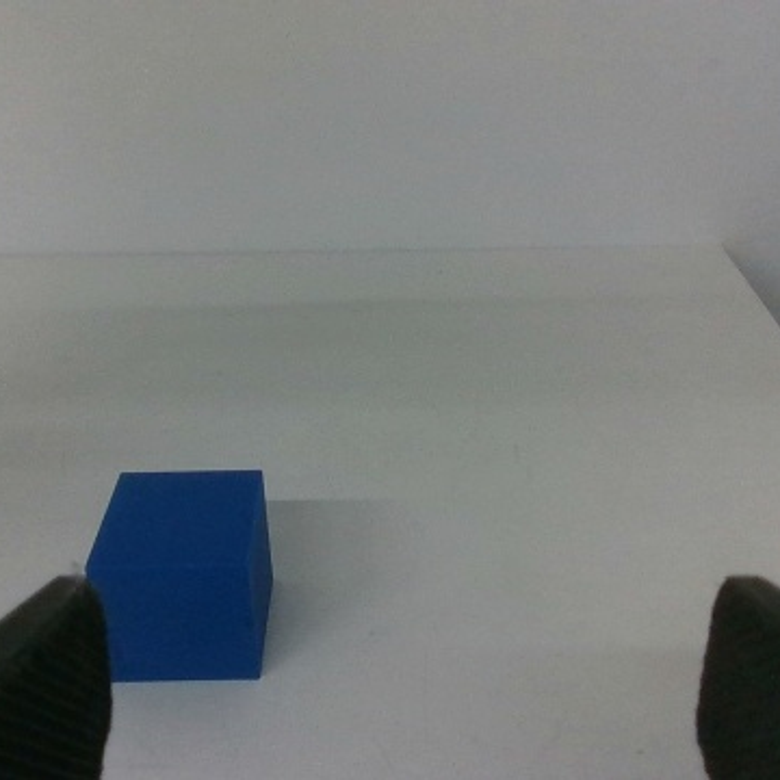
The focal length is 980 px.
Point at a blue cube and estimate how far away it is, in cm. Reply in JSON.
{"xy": [183, 549], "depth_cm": 29.5}
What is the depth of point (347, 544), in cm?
37.4
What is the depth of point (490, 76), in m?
0.570
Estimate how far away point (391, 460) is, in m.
0.422
